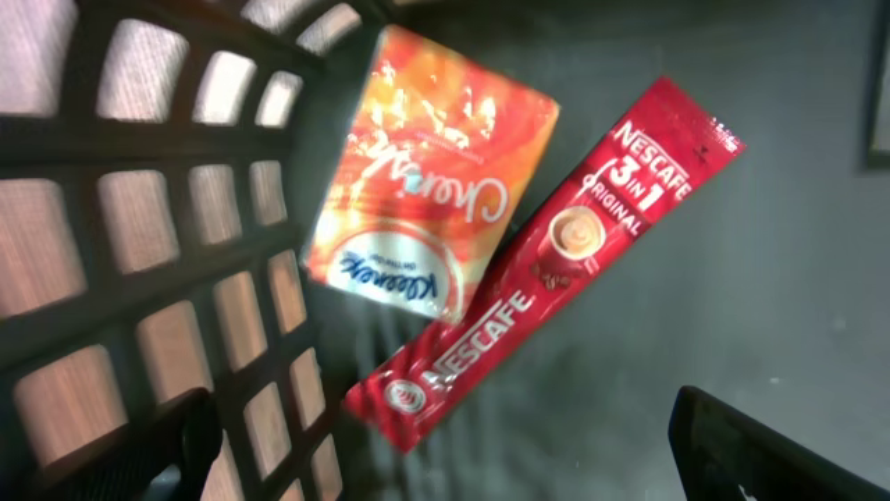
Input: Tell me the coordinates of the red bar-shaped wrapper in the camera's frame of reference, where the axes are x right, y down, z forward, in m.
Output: (0.069, -0.032, 0.137)
